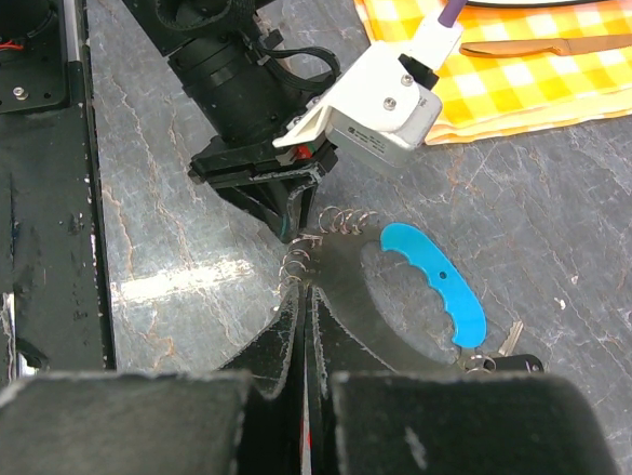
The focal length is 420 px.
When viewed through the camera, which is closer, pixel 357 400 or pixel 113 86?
pixel 357 400

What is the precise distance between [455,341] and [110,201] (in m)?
0.298

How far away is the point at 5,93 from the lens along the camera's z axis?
0.358 m

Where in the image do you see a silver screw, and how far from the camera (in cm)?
(17, 91), 35.6 cm

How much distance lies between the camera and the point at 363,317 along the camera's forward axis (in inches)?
12.90

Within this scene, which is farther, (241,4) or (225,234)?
(225,234)

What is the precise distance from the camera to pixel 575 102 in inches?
15.73

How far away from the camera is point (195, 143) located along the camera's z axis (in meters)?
0.366

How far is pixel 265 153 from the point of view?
22.7cm

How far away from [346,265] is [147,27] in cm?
21.2

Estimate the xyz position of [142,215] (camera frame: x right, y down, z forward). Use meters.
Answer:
(-0.142, -0.018, 0.342)

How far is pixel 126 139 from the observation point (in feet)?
1.193

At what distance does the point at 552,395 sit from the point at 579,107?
1.481ft

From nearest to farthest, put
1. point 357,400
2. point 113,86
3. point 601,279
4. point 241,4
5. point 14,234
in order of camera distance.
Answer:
1. point 357,400
2. point 241,4
3. point 14,234
4. point 601,279
5. point 113,86

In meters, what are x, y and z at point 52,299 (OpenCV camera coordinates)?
(-0.199, 0.047, 0.314)

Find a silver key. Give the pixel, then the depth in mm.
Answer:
[509,337], 331 mm

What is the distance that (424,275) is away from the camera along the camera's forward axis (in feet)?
1.123

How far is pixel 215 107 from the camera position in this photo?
0.230 metres

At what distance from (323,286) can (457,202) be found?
0.453 ft
